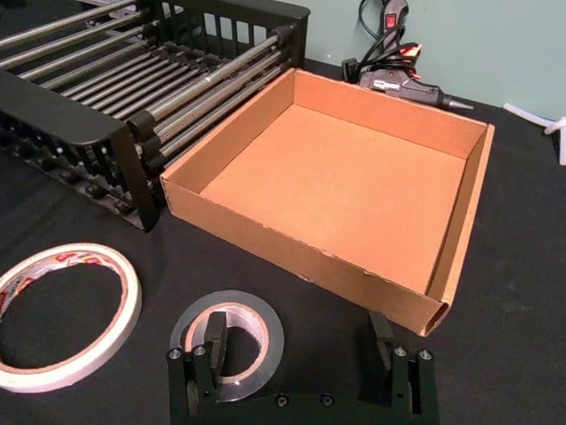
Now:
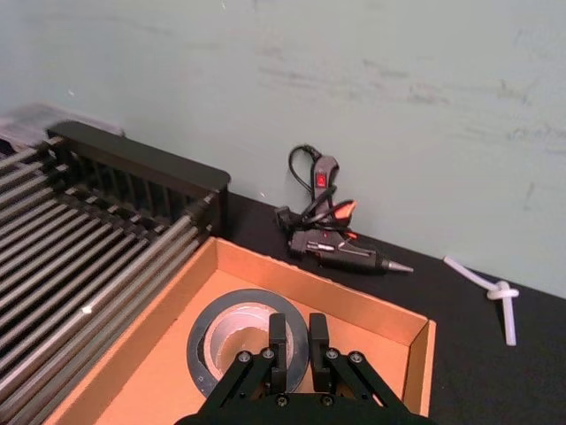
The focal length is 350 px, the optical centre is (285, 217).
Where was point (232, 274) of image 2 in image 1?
[306, 108]
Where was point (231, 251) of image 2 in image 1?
[308, 80]
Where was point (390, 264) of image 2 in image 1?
[451, 102]
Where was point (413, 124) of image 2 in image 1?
out of view
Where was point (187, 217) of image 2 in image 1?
[274, 37]
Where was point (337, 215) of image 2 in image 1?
[403, 54]
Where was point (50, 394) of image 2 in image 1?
[182, 142]
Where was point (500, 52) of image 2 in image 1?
out of view
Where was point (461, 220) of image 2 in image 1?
[526, 58]
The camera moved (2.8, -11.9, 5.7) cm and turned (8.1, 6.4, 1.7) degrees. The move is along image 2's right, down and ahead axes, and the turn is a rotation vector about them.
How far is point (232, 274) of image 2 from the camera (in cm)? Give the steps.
Match in image 1: (306, 108)
Lens distortion: small
With the camera's turn undone = (306, 108) rotated by (-8.1, -6.4, -1.7) degrees = (264, 160)
Shift in y = 160 - 274 = -114 px
Pixels from centre = 160 - 217 = -57 px
Depth = (focal length · move down - pixels from centre · move ahead) / shift = (350 · (-11.9) - (-57) · 5.7) / (-114) = (-4165 - (-324.9)) / (-114) = -3840.1 / (-114) = 33.7 cm
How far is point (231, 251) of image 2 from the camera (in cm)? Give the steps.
Match in image 1: (308, 80)
Lens distortion: small
With the camera's turn undone = (308, 80) rotated by (-8.1, -6.4, -1.7) degrees = (265, 134)
Shift in y = 134 - 251 = -117 px
Pixels from centre = 134 - 217 = -83 px
Depth = (focal length · move down - pixels from centre · move ahead) / shift = (350 · (-11.9) - (-83) · 5.7) / (-117) = (-4165 - (-473.1)) / (-117) = -3691.9 / (-117) = 31.6 cm
